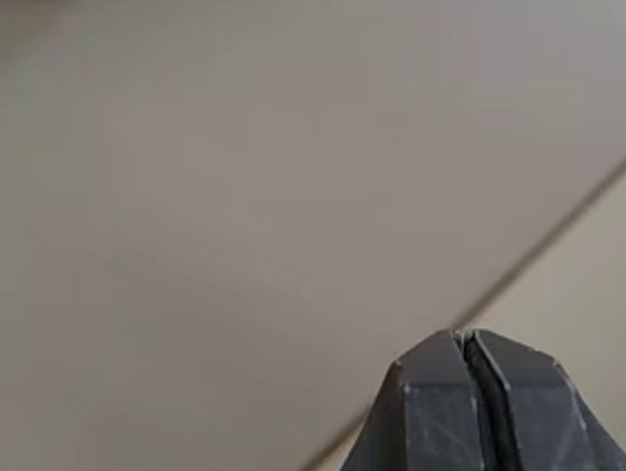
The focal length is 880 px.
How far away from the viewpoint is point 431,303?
0.193m

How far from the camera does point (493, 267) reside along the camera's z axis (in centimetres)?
19.8

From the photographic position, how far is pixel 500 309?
0.621 feet

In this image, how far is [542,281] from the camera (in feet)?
0.634
